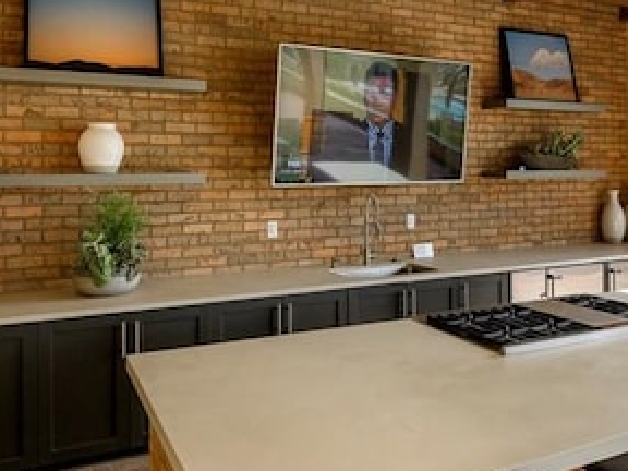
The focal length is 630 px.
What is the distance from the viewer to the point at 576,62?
211 inches

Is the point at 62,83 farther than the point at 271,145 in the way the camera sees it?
No

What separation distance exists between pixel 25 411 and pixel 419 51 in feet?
11.4

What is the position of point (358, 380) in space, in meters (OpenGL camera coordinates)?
(0.14, -0.43, -1.93)

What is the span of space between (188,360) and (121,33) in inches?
88.5

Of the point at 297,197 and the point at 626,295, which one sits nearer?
the point at 626,295

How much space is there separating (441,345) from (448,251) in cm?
272

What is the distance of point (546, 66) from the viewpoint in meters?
5.10

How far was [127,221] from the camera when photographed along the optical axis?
11.1 ft

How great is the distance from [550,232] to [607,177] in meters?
0.83

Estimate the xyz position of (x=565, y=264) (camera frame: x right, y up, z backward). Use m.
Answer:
(1.82, -0.20, -4.49)

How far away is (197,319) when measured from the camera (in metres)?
3.40

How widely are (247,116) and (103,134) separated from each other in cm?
98

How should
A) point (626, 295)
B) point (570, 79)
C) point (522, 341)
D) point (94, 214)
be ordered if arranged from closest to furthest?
point (522, 341), point (626, 295), point (94, 214), point (570, 79)

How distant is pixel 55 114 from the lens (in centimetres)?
356

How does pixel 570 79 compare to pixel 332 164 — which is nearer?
pixel 332 164

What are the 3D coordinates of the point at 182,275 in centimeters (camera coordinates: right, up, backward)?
(-81, -24, -398)

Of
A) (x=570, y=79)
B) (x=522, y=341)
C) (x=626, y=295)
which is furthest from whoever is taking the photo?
(x=570, y=79)

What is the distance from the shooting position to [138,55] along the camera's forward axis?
3630 mm

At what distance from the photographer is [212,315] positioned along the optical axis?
3429mm

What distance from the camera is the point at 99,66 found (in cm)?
352

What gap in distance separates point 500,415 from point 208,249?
270 centimetres

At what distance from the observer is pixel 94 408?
3.26 meters
